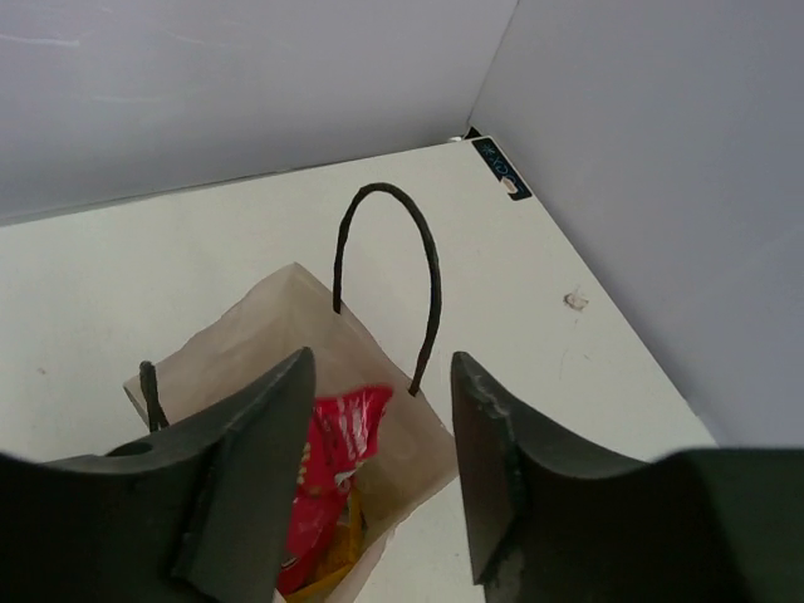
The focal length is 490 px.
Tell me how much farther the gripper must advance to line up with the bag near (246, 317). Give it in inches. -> 2.8
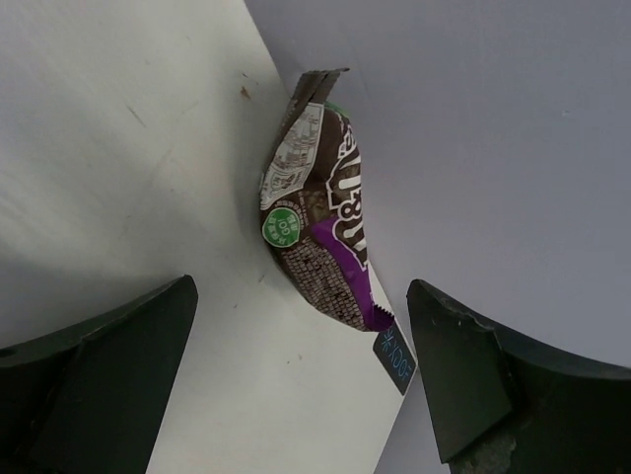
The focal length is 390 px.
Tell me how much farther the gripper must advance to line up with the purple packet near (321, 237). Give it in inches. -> 0.7
